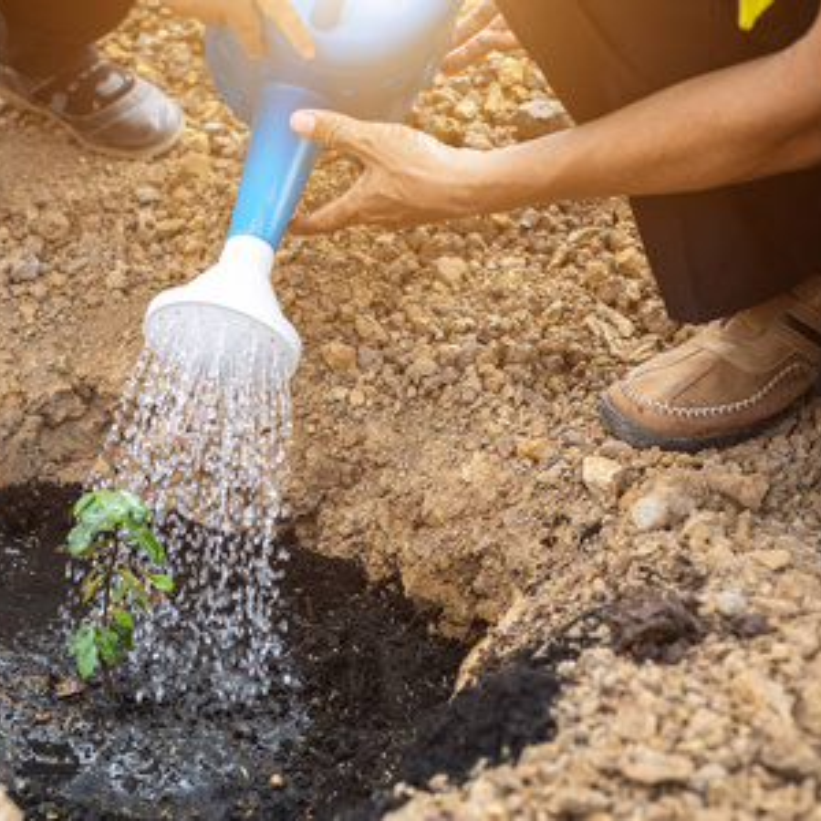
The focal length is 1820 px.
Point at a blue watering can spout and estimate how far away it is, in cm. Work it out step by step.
Pixel: (275, 162)
Edges: (258, 236), (291, 86)
Size in the image = √((291 - 258)² + (236 - 86)²) = 154 px
Actual size ≈ 13.3 cm
Depth = focal length · actual size / size in the image = 1820 · 13.3 / 154 = 157.2 cm
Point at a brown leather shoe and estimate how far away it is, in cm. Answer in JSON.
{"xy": [726, 376], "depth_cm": 161.1}
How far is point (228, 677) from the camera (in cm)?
165.7
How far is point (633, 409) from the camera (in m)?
1.629
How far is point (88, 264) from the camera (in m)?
1.883
